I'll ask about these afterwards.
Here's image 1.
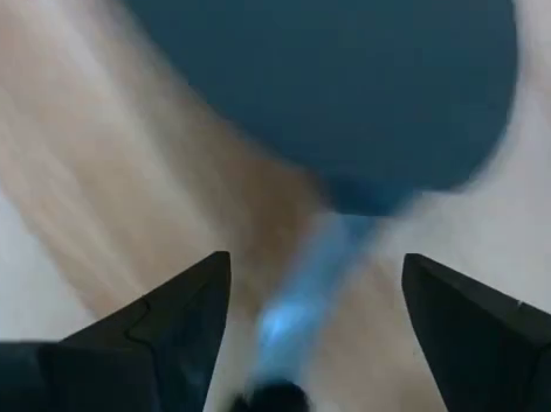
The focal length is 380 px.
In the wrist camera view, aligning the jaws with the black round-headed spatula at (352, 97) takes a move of 0.4 in to the right and 1.8 in up.
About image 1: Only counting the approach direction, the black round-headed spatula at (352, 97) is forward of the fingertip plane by 0.7 in.
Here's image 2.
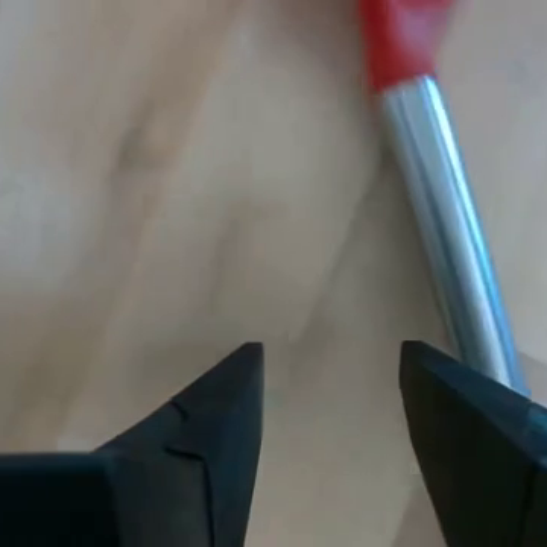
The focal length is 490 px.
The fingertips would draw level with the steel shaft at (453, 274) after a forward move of 0.6 in.
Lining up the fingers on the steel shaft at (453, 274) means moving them 1.1 in to the right and 0.6 in up.
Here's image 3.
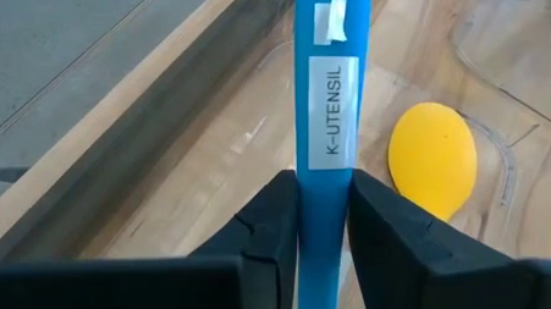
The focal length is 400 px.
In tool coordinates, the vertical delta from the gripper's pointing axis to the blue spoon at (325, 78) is 1.4 in up.
